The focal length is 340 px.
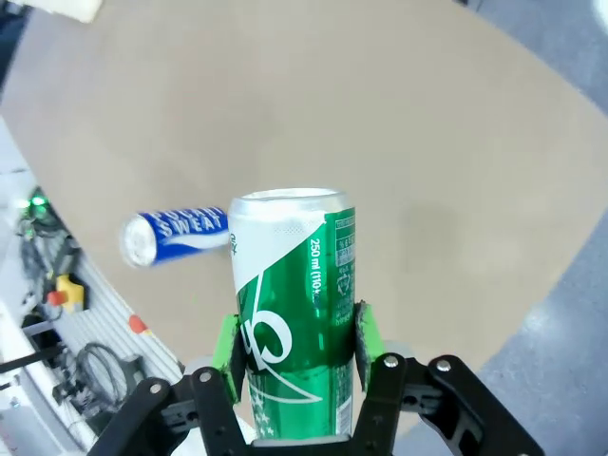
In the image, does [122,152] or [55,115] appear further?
[55,115]

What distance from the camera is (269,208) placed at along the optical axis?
12.1 cm

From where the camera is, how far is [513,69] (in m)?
0.282

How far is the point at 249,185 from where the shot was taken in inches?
15.68

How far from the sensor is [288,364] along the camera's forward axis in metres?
0.129

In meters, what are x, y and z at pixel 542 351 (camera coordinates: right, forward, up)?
(0.897, 1.018, -0.440)

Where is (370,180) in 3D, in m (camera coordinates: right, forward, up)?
(0.069, 0.350, 0.056)

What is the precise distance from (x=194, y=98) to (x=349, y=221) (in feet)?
1.207

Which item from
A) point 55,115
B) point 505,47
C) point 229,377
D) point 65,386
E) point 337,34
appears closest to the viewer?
point 229,377

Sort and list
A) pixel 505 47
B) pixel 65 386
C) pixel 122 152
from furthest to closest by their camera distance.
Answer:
pixel 65 386, pixel 122 152, pixel 505 47

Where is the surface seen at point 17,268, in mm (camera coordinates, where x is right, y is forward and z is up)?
(-987, 878, -118)

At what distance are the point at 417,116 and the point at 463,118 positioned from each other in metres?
0.048

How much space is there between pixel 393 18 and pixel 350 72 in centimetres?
8.2

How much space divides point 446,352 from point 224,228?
0.957 feet

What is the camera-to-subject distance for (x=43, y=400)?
79.6 cm

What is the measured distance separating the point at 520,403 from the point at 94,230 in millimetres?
1500

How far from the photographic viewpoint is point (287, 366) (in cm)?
12.9

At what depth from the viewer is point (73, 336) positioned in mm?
802

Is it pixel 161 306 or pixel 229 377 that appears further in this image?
pixel 161 306

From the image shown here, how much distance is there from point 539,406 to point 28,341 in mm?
1894

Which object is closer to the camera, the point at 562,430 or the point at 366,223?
the point at 366,223

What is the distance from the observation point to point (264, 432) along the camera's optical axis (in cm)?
14.3

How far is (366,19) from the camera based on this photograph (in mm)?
325
